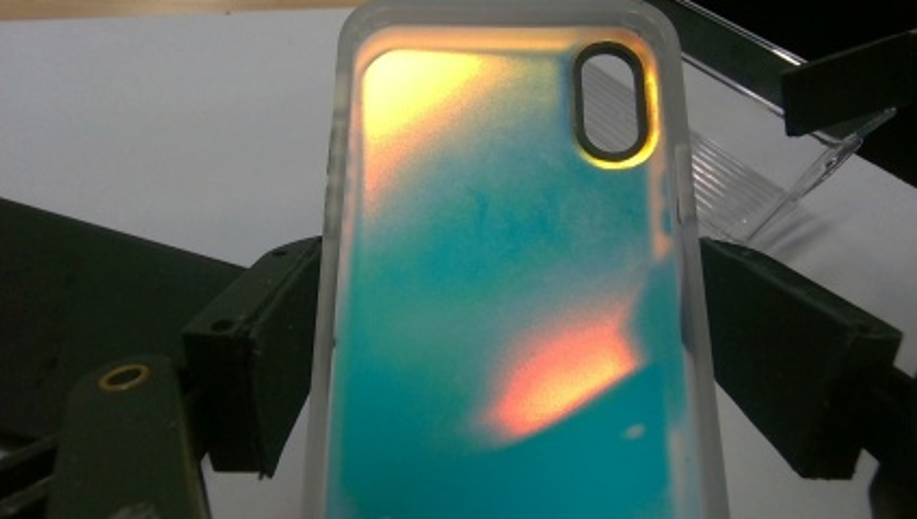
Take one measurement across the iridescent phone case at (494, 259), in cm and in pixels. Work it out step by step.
True size ≈ 6.5 cm
Endpoints: (323, 259), (697, 259)
Apparent size = 697 - 323 = 374 px
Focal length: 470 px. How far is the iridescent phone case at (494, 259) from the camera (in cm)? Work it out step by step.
Distance from the camera = focal length · true size / apparent size = 470 · 6.5 / 374 = 8.2 cm
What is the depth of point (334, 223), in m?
0.085
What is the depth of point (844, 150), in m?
0.238
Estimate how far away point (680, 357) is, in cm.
7.8
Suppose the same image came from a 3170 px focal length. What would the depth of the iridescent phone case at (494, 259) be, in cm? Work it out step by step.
Distance from the camera = focal length · true size / apparent size = 3170 · 6.5 / 374 = 55.1 cm
